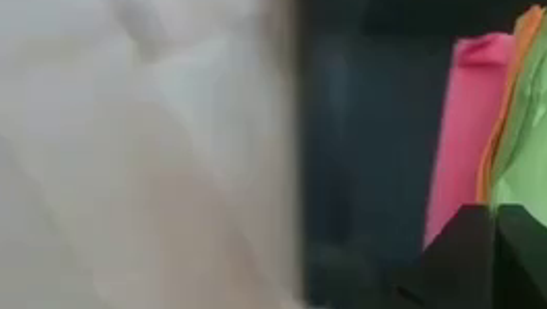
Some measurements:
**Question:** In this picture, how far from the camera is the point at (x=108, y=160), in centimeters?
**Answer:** 21 centimeters

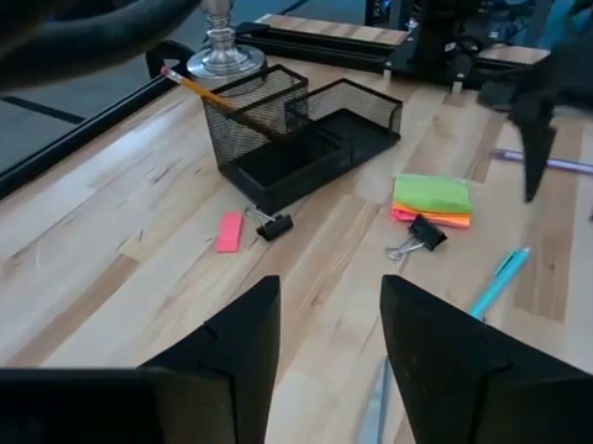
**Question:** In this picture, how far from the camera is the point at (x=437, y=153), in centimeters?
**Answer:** 49 centimeters

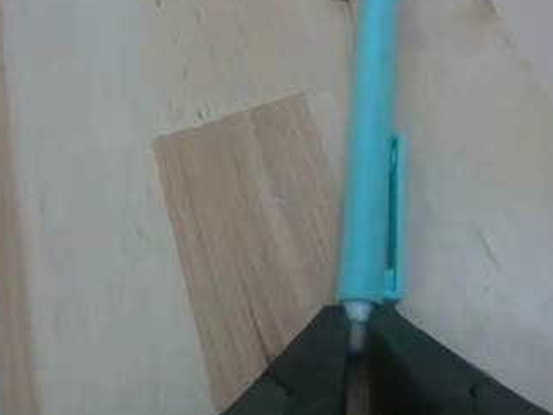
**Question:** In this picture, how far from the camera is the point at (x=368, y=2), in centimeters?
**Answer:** 13 centimeters

